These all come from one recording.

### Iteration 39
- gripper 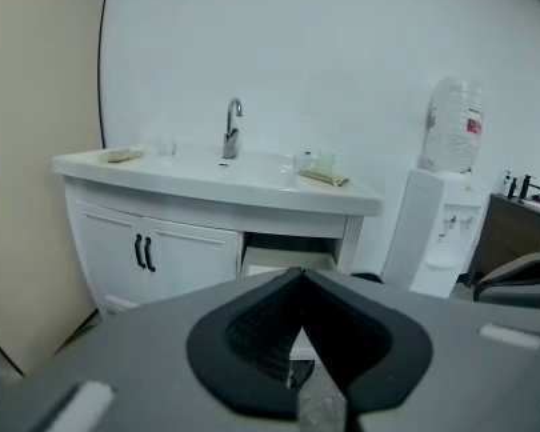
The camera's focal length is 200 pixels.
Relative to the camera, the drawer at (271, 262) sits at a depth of 22.6 inches.

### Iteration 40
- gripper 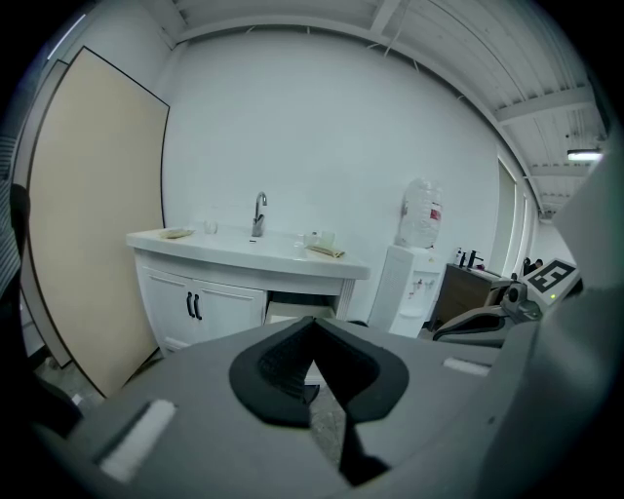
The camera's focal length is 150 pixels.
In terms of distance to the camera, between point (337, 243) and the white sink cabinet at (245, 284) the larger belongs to point (337, 243).
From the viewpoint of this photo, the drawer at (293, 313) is 20.8 inches away.
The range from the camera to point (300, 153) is 32.3 inches.
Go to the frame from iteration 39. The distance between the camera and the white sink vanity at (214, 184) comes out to 17.8 inches.
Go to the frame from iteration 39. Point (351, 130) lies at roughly 32.0 inches from the camera.
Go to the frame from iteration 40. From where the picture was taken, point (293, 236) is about 36.0 inches away.
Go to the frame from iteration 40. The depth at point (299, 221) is 35.6 inches.
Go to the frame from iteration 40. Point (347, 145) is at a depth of 32.7 inches.
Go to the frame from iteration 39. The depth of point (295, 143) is 33.9 inches.
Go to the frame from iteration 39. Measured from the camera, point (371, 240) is 40.2 inches away.
